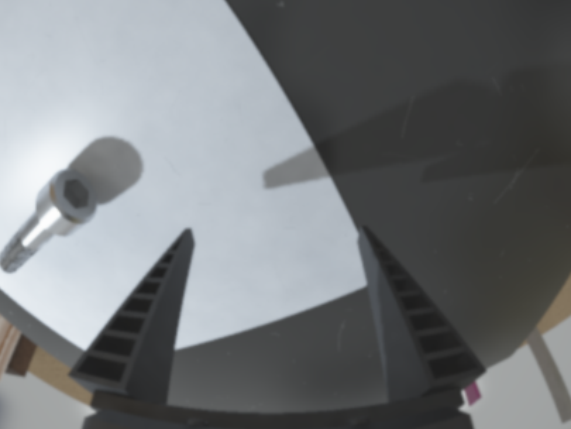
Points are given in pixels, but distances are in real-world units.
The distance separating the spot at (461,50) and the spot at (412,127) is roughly 4.8 cm.
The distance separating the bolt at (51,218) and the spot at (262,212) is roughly 10.8 cm.
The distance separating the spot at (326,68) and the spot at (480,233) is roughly 16.1 cm.
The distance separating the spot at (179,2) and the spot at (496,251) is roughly 26.8 cm.
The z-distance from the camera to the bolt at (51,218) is 10.1 cm.
